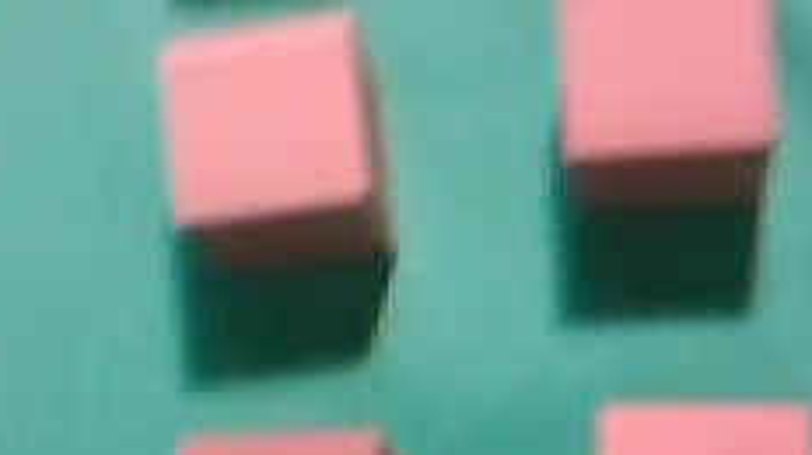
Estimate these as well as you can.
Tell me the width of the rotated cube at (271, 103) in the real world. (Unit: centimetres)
3.2 cm.
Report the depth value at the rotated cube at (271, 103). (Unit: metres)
0.258 m.
